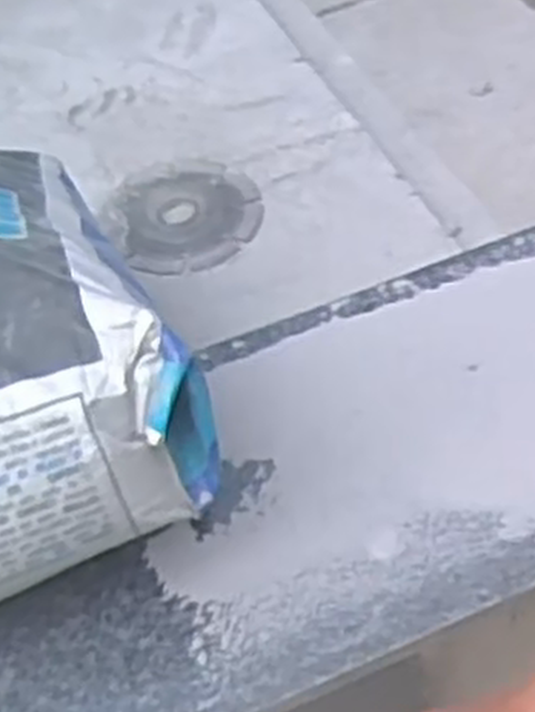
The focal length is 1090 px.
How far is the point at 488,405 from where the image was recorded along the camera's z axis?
575mm

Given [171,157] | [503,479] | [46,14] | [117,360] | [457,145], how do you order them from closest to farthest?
[117,360] < [503,479] < [171,157] < [46,14] < [457,145]

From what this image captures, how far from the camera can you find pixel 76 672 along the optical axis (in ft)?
1.617

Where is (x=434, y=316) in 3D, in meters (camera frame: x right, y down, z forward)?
(0.095, -0.023, 0.618)

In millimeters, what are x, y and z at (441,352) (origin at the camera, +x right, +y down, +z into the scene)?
(96, -2, 600)

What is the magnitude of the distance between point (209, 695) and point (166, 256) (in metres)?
0.295

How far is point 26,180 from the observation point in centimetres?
56.7

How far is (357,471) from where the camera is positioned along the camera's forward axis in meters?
0.551

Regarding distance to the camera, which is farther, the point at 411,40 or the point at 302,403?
the point at 411,40

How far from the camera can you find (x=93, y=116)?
0.773 metres

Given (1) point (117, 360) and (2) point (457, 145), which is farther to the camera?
(2) point (457, 145)

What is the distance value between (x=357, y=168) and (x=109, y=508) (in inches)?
14.14

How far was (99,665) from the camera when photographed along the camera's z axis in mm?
495

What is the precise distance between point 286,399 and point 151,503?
0.139 m

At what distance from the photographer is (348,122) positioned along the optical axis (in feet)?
2.495

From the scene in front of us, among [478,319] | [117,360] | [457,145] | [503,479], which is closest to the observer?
[117,360]

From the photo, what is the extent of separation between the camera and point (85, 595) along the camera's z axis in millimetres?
517

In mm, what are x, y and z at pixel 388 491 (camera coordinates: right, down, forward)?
(60, 67, 543)

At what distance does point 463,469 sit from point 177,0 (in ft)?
1.649

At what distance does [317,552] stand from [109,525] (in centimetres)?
11.1

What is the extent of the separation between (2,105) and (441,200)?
1.057ft

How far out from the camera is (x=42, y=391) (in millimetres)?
440

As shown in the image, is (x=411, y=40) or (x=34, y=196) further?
(x=411, y=40)
